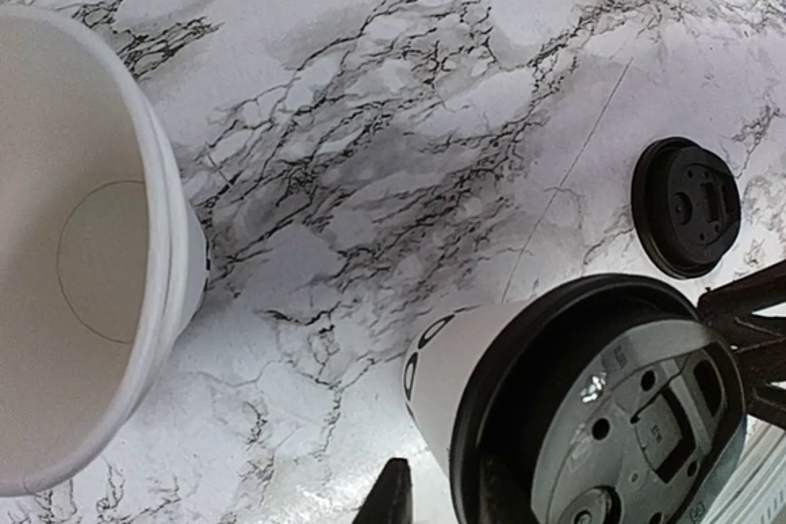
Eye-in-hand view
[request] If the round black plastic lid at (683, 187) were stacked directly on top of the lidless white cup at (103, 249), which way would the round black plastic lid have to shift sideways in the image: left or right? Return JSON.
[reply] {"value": "left"}
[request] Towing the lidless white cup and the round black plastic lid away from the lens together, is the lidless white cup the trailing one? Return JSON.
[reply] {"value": "yes"}
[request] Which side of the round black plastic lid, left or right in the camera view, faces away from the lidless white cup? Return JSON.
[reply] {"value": "right"}
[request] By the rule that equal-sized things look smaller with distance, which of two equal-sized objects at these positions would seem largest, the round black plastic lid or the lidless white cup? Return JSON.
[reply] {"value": "the lidless white cup"}
